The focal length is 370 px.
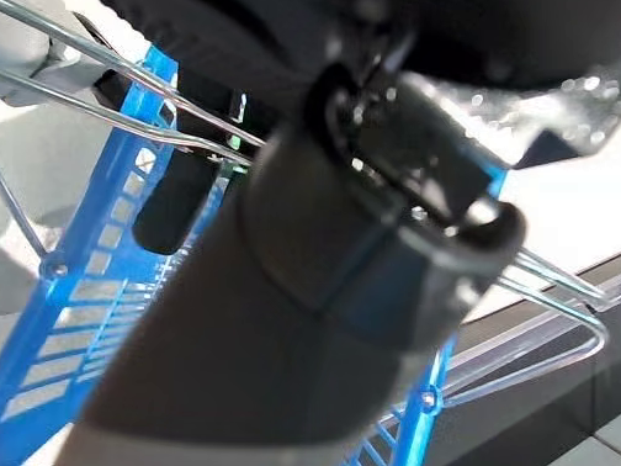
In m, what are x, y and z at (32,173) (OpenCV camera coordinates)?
(-0.340, -0.073, 0.487)

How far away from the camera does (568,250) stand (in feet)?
2.650

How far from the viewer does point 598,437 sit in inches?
27.99

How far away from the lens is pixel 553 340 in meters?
0.643

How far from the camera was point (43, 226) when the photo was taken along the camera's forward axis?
1.633 ft

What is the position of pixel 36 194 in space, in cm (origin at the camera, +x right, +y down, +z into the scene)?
(-33.9, -4.8, 49.1)

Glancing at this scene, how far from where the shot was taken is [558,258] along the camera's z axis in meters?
0.800

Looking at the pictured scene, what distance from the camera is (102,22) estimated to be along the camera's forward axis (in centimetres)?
47.4

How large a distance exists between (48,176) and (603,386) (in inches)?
41.12

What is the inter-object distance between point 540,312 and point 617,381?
0.257 m

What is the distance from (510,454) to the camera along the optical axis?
2.128 feet

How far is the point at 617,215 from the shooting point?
2.775ft

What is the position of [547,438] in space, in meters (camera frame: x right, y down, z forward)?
(0.471, 0.409, 0.679)

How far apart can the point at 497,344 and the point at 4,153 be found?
78.6cm

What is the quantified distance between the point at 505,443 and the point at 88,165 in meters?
0.811

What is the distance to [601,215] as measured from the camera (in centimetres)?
82.6
